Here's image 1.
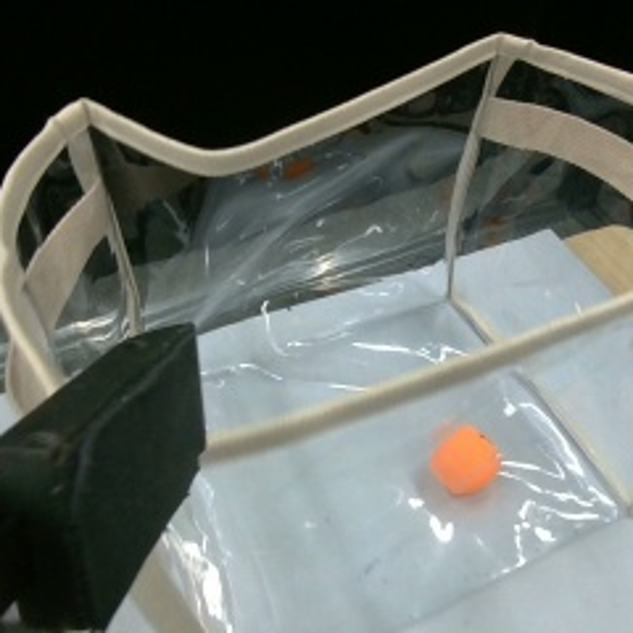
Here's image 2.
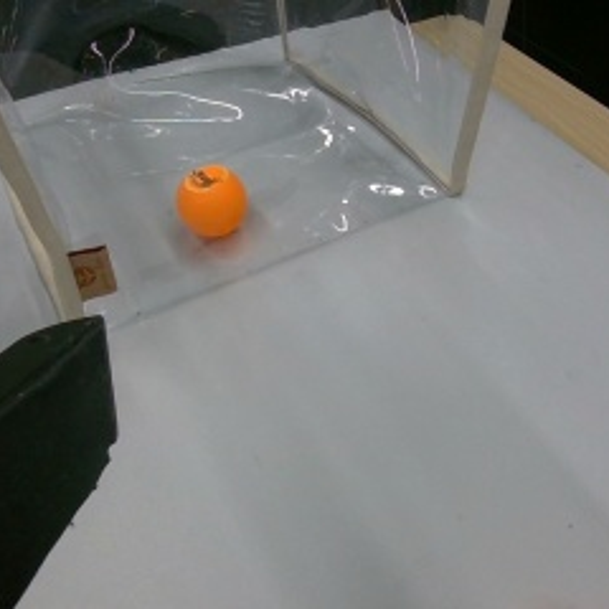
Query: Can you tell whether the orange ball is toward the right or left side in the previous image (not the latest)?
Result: Right.
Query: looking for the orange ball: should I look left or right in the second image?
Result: Left.
